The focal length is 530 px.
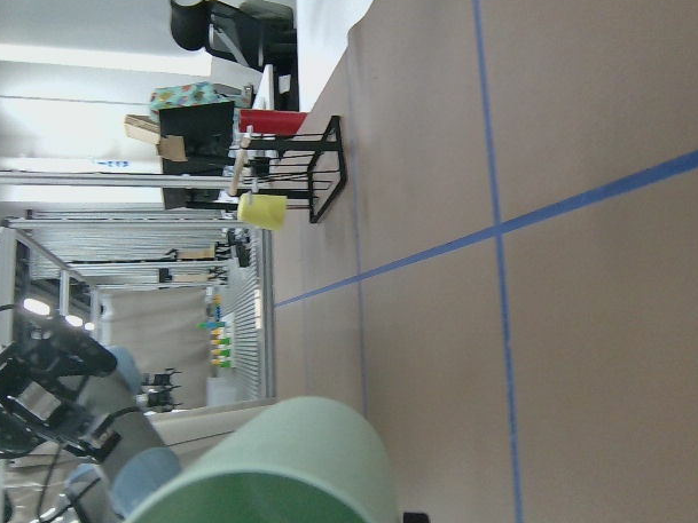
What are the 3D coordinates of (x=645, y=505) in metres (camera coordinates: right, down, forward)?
(0.199, 0.164, 0.354)

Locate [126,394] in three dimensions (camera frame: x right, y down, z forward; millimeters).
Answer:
(-265, 158, 634)

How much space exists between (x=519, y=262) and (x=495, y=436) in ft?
0.56

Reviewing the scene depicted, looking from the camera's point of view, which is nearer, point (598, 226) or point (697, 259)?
point (697, 259)

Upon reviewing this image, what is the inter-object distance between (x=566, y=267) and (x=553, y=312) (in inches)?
1.69

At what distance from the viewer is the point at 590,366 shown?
0.40 m

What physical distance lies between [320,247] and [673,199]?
0.84 metres

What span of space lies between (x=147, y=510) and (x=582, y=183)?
36.6 cm

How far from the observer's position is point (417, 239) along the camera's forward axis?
2.293 feet

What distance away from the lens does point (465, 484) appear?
22.09 inches

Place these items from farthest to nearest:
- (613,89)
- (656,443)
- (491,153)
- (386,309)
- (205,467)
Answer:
(386,309), (491,153), (613,89), (656,443), (205,467)

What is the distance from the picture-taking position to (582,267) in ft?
1.34

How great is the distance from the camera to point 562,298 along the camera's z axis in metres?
0.43

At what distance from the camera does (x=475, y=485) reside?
0.55 metres

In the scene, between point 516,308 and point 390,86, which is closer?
point 516,308

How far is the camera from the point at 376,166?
837 mm

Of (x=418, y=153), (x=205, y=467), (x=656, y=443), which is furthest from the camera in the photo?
(x=418, y=153)

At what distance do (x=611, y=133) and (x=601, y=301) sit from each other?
4.85 inches

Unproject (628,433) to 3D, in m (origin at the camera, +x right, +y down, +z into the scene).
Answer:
(0.196, 0.120, 0.369)

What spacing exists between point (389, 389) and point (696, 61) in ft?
1.86

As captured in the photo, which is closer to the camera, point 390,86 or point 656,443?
point 656,443

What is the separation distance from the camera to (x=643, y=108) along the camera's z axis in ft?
1.14

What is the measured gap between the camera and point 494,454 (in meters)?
0.52
